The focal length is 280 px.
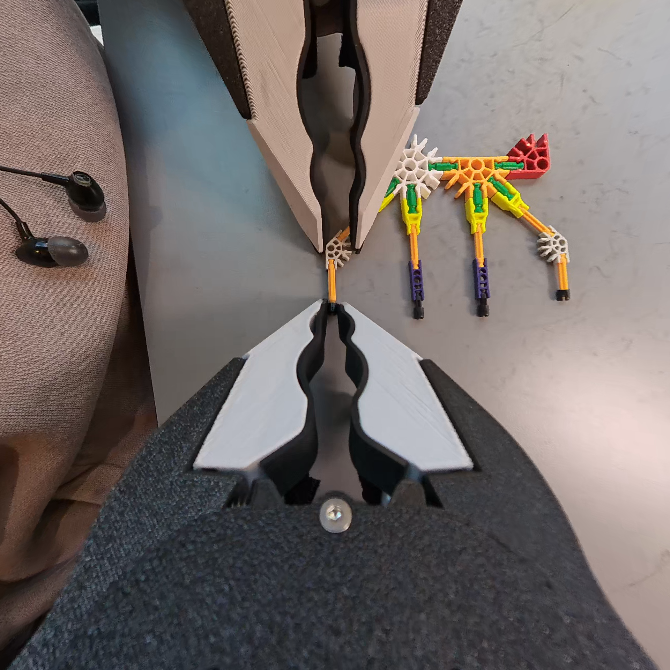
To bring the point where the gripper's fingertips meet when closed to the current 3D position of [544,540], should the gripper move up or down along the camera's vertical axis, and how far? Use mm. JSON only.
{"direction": "down", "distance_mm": 53}

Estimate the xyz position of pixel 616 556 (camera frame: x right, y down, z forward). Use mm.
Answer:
(148, 116, 148)

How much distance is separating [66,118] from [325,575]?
7.63 inches

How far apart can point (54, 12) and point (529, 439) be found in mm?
308

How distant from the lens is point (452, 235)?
0.16m

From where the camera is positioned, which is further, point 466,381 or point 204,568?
point 466,381

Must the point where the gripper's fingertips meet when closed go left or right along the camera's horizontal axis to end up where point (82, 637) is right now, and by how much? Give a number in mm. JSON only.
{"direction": "left", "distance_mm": 35}

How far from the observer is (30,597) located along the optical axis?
0.452 feet

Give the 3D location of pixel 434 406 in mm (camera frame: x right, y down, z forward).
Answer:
(28, 20, 79)

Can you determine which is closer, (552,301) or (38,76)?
(38,76)

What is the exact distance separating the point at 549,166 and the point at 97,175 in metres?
0.24

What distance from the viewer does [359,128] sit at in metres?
0.11

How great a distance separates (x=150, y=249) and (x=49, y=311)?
0.06 meters

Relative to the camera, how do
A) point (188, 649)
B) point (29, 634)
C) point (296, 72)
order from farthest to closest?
point (29, 634)
point (296, 72)
point (188, 649)

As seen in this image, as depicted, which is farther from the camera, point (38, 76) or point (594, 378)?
point (594, 378)

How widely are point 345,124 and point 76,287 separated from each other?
0.16 meters

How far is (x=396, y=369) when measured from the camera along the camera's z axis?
0.09 meters

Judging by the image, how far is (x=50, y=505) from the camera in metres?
0.14

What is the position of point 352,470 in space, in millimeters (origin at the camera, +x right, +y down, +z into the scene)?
(9, 71, 148)

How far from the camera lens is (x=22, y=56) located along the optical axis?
0.11 m

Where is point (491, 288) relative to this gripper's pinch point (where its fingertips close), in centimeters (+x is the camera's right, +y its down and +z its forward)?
(8.8, -1.2, 0.6)

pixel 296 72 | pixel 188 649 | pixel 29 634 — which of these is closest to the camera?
pixel 188 649

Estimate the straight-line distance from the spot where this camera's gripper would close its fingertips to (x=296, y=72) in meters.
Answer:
0.10

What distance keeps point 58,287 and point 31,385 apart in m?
0.04

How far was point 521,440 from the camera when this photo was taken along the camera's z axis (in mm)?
152

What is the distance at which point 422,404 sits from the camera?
0.261 ft

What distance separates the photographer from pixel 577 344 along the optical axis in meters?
0.16
